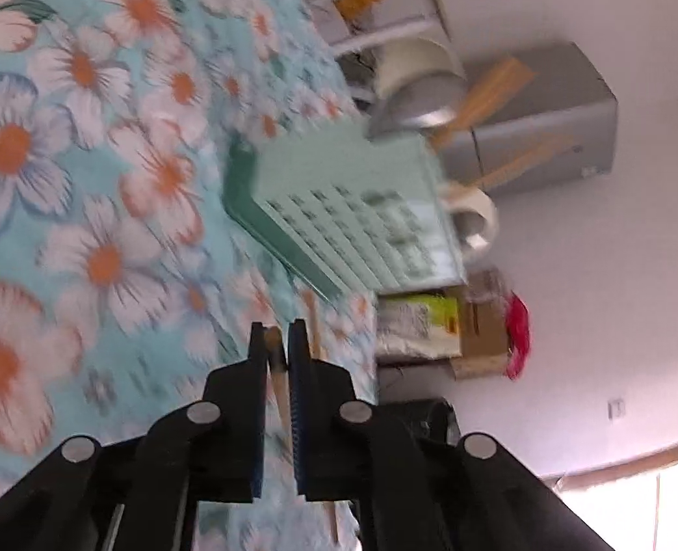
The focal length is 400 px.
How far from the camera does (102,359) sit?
0.145 metres

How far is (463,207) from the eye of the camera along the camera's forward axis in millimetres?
318

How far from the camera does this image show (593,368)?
67.95 inches

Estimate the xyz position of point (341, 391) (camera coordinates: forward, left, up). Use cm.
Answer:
(9.1, -0.1, -2.7)

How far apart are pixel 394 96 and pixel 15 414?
0.841 ft

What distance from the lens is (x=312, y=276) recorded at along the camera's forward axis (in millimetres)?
351

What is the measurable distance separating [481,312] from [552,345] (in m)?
0.503

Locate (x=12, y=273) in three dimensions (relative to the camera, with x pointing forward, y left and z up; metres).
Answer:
(0.108, 0.115, -0.002)

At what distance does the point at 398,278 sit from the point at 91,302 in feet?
0.867

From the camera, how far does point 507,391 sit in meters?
1.848

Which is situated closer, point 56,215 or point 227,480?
point 227,480

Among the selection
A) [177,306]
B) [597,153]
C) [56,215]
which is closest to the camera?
[56,215]

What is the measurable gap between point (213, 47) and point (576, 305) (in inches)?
85.40

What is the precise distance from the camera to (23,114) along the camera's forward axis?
0.107 m

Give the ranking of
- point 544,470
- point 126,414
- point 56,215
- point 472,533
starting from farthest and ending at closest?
point 544,470 > point 126,414 > point 56,215 > point 472,533

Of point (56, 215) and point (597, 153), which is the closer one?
point (56, 215)

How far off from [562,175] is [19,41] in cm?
250.8

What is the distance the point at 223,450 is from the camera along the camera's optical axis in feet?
0.234

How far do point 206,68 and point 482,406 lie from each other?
6.567ft

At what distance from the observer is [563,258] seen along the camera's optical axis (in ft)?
6.595

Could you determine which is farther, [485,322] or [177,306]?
[485,322]

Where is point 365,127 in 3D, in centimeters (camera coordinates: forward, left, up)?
(23.9, -1.9, 9.2)

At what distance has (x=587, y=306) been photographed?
185.2cm
